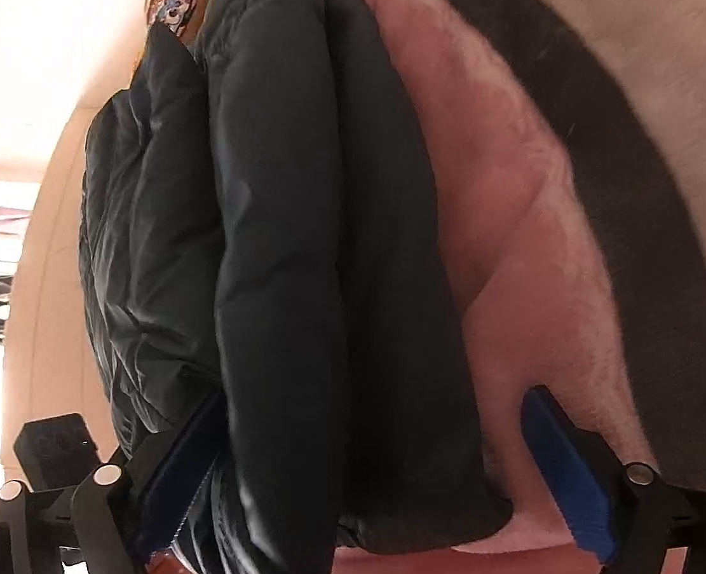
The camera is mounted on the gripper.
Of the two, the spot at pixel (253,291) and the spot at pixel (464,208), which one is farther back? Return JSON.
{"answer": "spot at pixel (464,208)"}

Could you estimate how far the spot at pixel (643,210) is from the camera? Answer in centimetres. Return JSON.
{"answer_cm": 7.7}

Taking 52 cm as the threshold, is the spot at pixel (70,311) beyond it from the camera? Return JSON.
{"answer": true}

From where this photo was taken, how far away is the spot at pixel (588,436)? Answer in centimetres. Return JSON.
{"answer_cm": 7.8}

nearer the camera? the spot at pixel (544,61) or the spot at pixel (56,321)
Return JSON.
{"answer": "spot at pixel (544,61)"}

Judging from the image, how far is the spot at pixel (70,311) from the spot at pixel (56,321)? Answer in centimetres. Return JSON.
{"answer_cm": 6.4}

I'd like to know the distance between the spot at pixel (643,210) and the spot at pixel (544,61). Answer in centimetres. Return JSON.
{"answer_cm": 5.5}

